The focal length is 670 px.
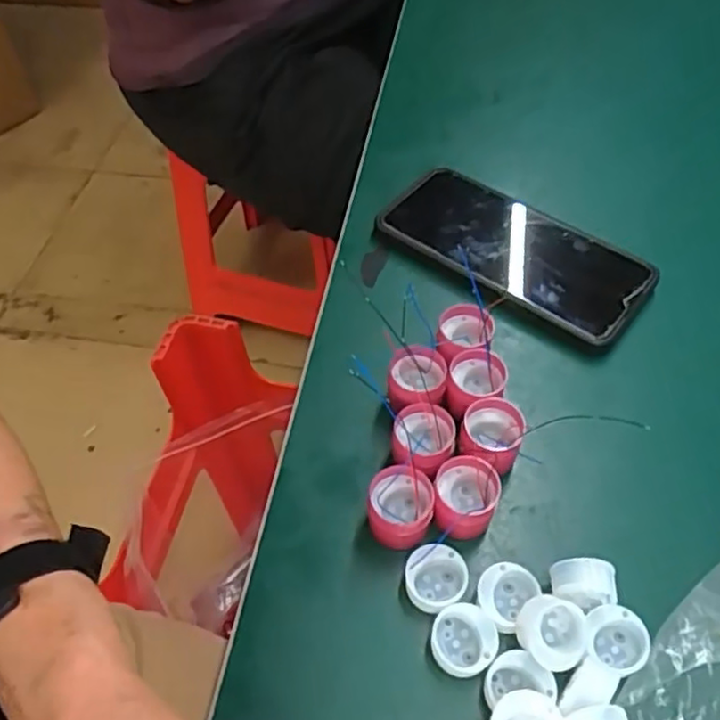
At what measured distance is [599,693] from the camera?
255 millimetres

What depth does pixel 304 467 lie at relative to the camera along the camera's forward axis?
0.336 meters

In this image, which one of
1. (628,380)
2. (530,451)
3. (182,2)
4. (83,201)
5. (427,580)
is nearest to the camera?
(427,580)

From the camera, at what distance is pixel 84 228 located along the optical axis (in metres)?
1.515

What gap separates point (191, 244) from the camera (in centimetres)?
111.8

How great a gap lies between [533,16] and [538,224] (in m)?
0.342

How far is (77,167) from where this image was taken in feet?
5.330

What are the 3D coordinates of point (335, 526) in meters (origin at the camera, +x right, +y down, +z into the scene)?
(-0.012, 0.081, 0.324)

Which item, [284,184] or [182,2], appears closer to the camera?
[182,2]

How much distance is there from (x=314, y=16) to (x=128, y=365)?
29.31 inches

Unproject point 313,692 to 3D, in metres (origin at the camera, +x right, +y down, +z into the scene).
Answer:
(-0.019, 0.139, 0.279)

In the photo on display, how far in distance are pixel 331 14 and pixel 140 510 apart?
0.631 metres

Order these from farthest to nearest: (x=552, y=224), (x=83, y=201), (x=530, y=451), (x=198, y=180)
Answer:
(x=83, y=201), (x=198, y=180), (x=552, y=224), (x=530, y=451)

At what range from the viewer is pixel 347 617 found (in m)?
0.301

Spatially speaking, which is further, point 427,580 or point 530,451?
point 530,451

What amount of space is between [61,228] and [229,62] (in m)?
0.868

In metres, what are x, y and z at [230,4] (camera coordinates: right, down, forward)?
(-0.146, -0.401, 0.753)

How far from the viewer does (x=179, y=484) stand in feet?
2.547

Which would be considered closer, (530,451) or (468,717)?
(468,717)

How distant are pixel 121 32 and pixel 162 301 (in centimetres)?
65.5

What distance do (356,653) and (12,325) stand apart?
127.1 cm

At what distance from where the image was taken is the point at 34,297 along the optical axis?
4.485 feet

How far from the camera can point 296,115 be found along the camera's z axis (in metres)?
0.811
